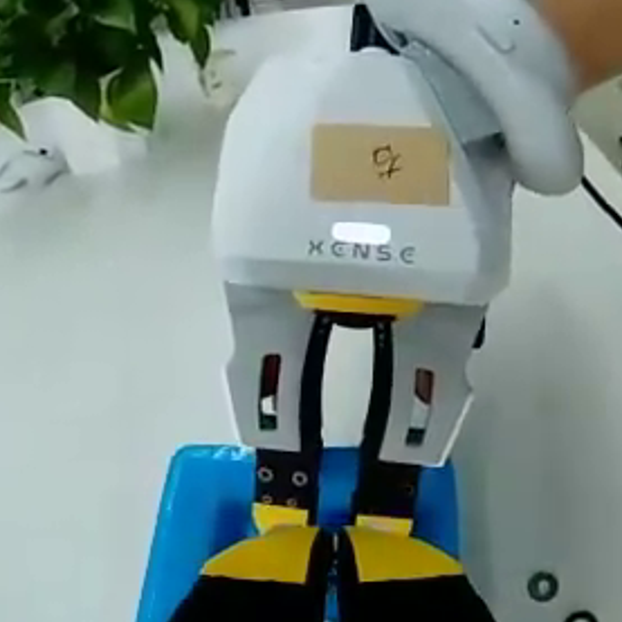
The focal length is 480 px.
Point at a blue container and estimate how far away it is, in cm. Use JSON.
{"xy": [187, 515], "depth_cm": 19.2}
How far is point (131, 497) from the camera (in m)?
0.24
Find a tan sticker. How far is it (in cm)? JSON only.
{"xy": [360, 165], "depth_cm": 8.6}
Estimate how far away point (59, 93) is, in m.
0.37
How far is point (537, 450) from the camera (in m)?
0.24
